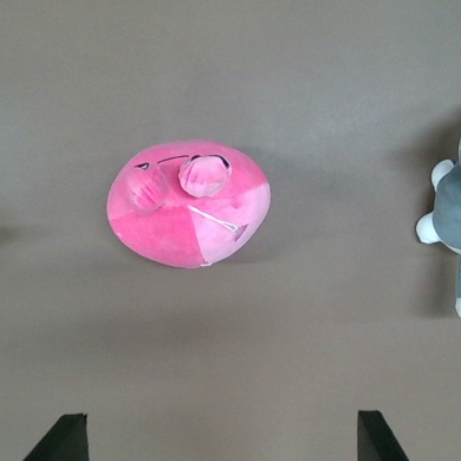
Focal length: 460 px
Measured across, the pink toy at [188, 201] comes to 165 millimeters.
Measured from the camera, the pink toy at [188, 201] is 467 millimeters away.
